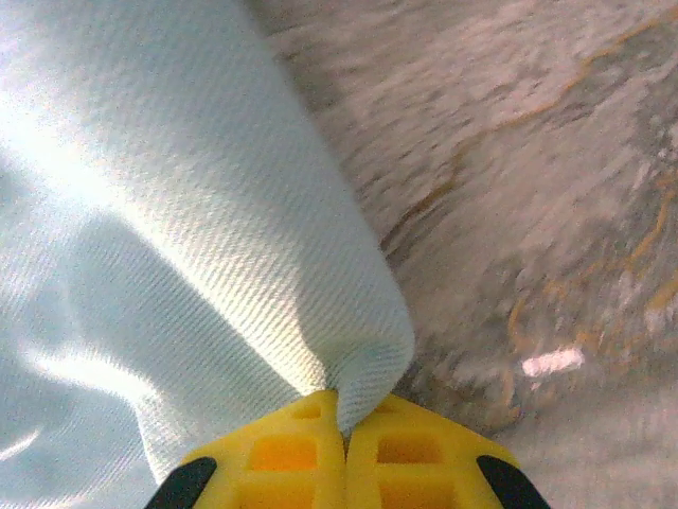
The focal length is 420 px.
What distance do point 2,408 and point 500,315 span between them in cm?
15.3

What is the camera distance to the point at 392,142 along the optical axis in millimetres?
98

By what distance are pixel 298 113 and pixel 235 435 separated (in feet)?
0.228

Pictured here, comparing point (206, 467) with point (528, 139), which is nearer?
point (206, 467)

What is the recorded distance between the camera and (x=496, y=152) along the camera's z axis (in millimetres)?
94

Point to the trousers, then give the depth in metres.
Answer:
(211, 245), 0.099 metres

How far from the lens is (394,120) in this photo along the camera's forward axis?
0.097 meters

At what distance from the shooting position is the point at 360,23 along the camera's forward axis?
92 mm

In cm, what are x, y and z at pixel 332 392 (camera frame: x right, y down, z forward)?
(-0.2, 3.0, 8.9)

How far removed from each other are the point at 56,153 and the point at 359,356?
90 mm

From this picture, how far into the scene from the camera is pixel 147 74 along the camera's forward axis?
93 millimetres

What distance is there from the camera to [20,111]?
0.101 meters

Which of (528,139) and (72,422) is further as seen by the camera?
(72,422)

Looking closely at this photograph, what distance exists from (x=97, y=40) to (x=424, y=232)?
8.7 centimetres

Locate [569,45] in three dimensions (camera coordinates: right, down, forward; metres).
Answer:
(0.048, -0.044, 0.086)

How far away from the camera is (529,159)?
94 millimetres

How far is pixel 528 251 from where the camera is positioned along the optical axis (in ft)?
0.326

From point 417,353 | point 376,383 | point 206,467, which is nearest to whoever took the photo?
point 206,467
